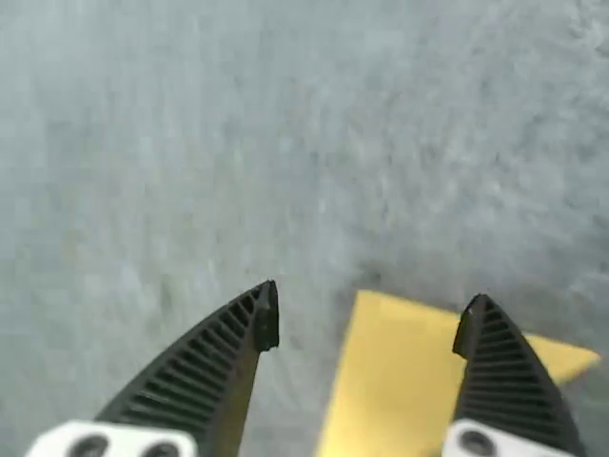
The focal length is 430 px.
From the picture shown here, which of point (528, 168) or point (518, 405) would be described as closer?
point (518, 405)

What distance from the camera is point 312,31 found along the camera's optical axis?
201 millimetres

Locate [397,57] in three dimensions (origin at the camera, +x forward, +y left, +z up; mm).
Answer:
(185, -36, 74)

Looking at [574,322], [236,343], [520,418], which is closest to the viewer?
[520,418]

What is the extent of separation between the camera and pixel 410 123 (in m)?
0.175

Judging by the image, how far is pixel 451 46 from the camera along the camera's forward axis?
180mm

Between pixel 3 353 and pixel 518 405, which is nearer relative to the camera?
pixel 518 405

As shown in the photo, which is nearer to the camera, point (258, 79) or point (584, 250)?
point (584, 250)

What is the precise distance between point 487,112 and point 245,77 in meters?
0.110

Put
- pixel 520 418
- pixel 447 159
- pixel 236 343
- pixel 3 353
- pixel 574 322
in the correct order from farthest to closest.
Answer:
pixel 3 353 > pixel 447 159 > pixel 574 322 > pixel 236 343 > pixel 520 418

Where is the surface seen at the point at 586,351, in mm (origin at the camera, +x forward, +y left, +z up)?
(135, -85, -39)

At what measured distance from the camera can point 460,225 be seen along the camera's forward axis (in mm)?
159

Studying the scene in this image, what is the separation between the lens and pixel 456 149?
0.548 ft

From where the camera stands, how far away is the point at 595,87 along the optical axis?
0.159 meters

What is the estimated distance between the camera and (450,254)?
0.157 metres

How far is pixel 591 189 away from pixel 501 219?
0.102ft

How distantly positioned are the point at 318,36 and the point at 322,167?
65 mm

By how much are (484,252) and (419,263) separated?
23 mm

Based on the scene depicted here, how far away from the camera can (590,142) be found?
0.506 feet

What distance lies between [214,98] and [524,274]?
155 mm

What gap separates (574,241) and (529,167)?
0.100ft

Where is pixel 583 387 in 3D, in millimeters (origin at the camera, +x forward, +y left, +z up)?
(132, -83, -49)

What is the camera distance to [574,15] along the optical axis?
0.555ft
